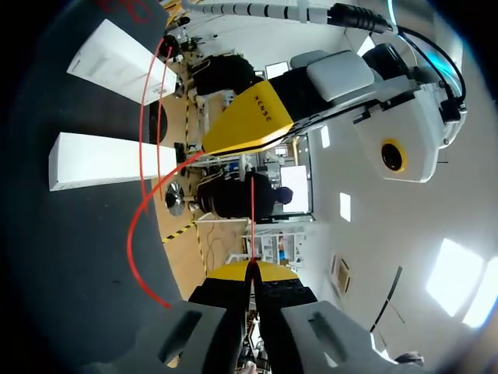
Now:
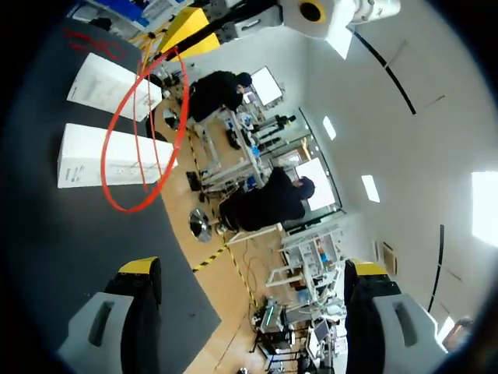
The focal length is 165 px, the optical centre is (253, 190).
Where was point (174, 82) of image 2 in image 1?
[191, 47]
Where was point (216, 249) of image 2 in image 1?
[184, 225]
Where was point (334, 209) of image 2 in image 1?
[305, 212]
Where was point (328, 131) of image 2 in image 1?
[323, 139]
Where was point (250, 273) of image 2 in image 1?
[210, 252]
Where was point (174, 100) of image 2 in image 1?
[185, 65]
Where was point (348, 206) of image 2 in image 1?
[319, 214]
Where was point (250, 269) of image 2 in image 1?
[211, 249]
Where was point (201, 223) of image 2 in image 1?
[176, 197]
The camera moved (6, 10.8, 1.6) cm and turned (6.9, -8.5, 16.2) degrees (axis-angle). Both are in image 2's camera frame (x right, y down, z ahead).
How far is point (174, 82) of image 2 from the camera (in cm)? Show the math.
In image 1: (191, 47)
Lens distortion: too large to triangulate
Depth ~ 200.1 cm
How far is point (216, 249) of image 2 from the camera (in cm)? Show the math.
In image 1: (184, 225)
Lens distortion: too large to triangulate
Depth ~ 179.3 cm
